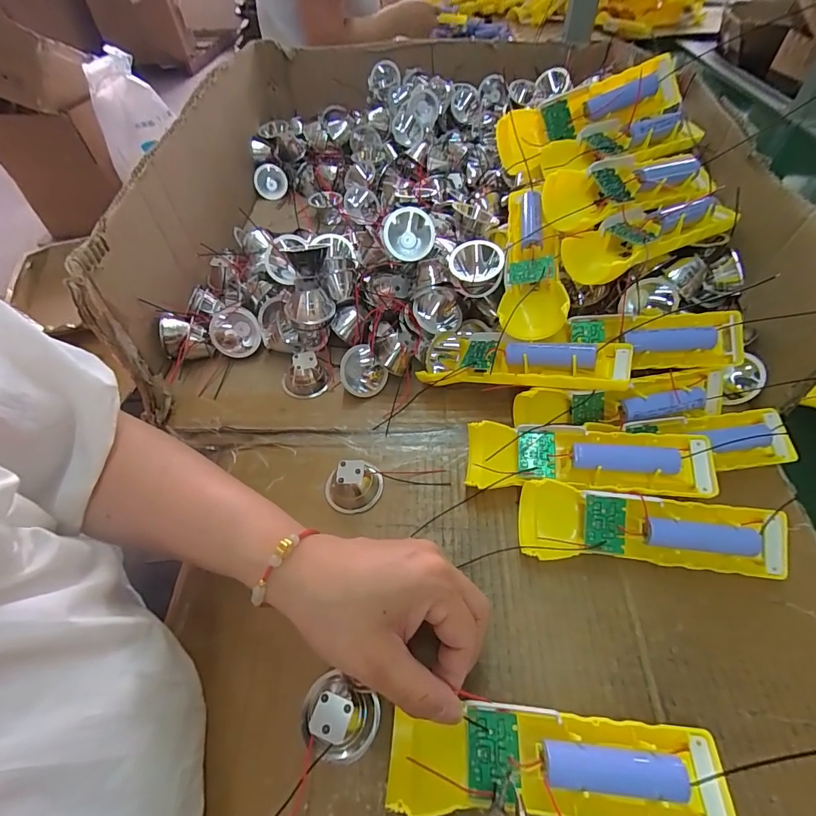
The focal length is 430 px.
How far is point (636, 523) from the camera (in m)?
0.26
